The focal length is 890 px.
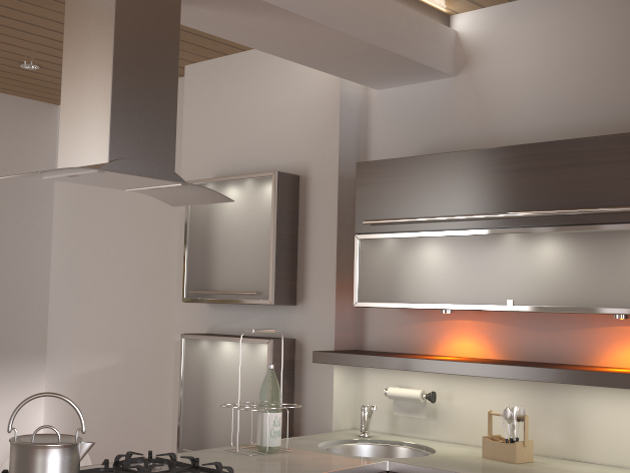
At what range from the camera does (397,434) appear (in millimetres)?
3837

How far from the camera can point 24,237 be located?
5461 mm

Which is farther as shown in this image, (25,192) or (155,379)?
(25,192)

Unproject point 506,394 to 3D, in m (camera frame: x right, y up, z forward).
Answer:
(0.75, -0.62, 3.53)

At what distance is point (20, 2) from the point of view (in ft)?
12.2

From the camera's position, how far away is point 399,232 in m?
3.53

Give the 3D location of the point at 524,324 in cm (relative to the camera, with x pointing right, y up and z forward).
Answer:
(81, -34, 350)

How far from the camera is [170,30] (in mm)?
2662

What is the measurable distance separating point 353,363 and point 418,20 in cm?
141

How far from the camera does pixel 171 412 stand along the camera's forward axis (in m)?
4.76

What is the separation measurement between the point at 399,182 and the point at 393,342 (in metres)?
0.75

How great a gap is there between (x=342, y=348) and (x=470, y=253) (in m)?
0.88

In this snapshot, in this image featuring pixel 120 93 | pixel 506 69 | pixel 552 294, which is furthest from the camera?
pixel 506 69

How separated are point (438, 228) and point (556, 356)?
0.65 m

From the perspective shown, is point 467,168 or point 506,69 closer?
point 467,168

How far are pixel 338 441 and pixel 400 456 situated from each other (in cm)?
26

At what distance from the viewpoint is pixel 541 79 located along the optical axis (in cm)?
354

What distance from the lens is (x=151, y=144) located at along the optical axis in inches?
102

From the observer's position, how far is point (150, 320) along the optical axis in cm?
493

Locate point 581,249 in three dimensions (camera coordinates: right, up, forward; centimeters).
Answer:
(90, -4, 306)

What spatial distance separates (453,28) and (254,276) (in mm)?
1383

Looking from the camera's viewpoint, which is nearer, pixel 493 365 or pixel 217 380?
pixel 493 365

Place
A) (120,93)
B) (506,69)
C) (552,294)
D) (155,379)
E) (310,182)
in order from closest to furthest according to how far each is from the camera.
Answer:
(120,93), (552,294), (506,69), (310,182), (155,379)
